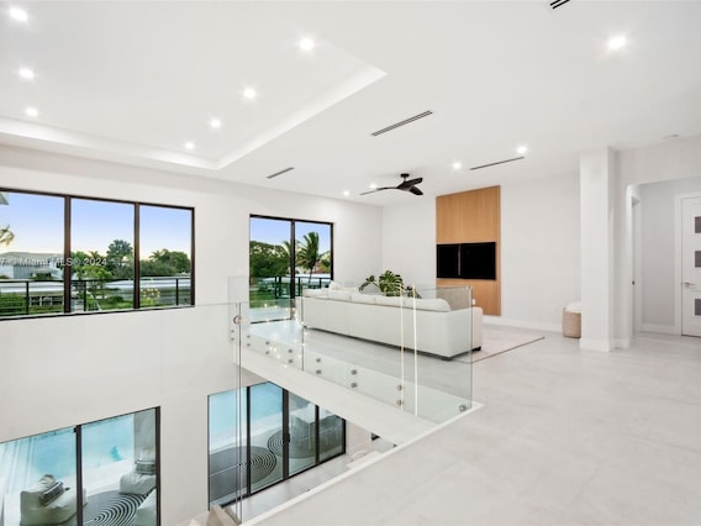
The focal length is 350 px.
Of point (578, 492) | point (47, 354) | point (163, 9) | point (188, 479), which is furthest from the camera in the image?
point (188, 479)

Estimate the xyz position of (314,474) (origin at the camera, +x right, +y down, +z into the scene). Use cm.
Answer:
(-71, 407, 675)

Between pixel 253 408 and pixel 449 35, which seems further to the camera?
pixel 253 408

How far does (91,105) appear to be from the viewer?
13.3 feet

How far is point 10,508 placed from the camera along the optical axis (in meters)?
4.63

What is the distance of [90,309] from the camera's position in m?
5.39

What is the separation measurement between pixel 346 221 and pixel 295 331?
497 cm

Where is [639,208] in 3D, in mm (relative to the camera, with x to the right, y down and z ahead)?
(5283, -1002, 6543)

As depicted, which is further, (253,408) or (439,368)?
(253,408)

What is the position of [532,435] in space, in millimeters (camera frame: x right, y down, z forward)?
(1276, 1212, 2501)

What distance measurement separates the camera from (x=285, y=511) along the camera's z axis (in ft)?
5.55

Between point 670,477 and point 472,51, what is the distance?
3.03 meters

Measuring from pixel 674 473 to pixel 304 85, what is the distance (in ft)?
13.4

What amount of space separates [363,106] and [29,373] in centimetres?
515

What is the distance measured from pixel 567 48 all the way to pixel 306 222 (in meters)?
6.14

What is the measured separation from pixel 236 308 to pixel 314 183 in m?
3.53

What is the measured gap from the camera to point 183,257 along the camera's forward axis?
631 cm

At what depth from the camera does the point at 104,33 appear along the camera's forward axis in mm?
2802

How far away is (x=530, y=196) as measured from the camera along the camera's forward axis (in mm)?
6947

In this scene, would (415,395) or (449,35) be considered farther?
(415,395)

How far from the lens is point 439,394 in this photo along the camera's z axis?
3.06m

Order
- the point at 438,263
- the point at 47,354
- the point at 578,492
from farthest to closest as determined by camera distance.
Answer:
the point at 438,263
the point at 47,354
the point at 578,492

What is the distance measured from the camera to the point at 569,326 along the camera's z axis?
5.88 meters
